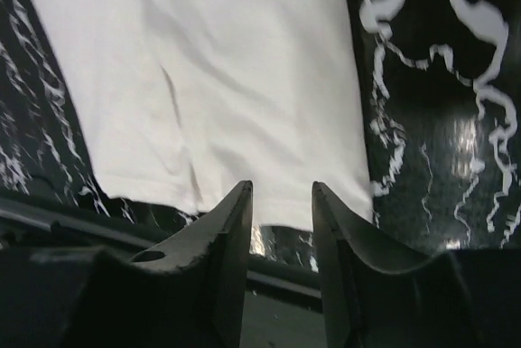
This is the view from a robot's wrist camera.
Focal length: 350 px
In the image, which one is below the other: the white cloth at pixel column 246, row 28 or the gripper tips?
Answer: the gripper tips
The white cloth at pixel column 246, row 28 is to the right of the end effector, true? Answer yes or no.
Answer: no
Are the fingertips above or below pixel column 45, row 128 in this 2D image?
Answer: below
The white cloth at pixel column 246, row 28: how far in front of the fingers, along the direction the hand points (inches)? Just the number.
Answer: 3.6
